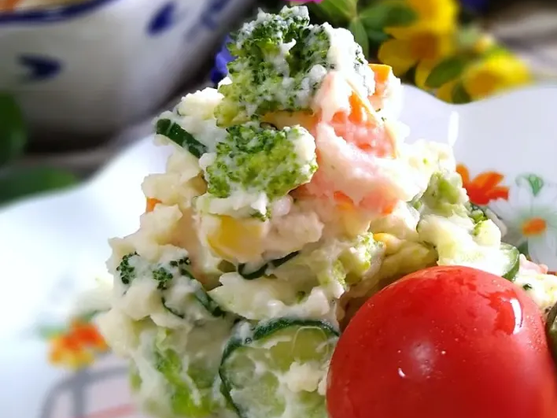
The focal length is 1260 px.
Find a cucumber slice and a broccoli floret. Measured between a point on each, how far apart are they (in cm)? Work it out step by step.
Cucumber slice: pixel (280, 386), depth ≈ 19.0 cm
Broccoli floret: pixel (280, 65), depth ≈ 18.3 cm
Difference across the image ≈ 4.8 cm
Depth difference = 19.0 − 18.3 = 0.7 cm
Total distance = √(difference across the image² + depth difference²) = √(4.8² + 0.7²) = 4.9 cm
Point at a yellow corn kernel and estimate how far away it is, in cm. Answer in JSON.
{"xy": [235, 237], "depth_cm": 18.7}
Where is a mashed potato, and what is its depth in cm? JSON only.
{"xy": [285, 237], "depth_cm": 18.6}
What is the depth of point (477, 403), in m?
0.172
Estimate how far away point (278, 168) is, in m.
0.179
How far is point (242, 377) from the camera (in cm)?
19.2
